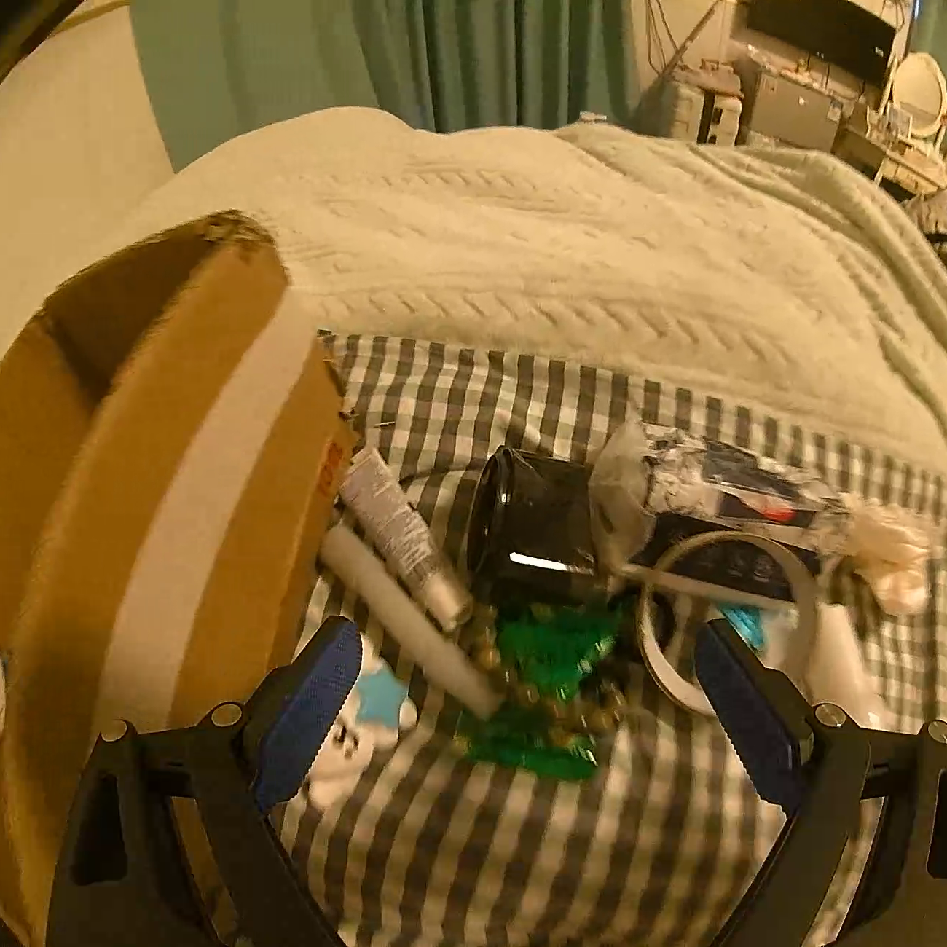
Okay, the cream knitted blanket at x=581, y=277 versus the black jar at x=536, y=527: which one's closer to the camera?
the black jar
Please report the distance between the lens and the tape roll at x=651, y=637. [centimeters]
~19.0 centimeters
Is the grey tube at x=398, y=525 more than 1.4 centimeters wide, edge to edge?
yes
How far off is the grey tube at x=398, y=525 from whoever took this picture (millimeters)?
~207 millimeters
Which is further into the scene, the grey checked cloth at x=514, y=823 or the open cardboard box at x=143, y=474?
the grey checked cloth
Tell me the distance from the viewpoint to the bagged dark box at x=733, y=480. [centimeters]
~17.7 centimeters
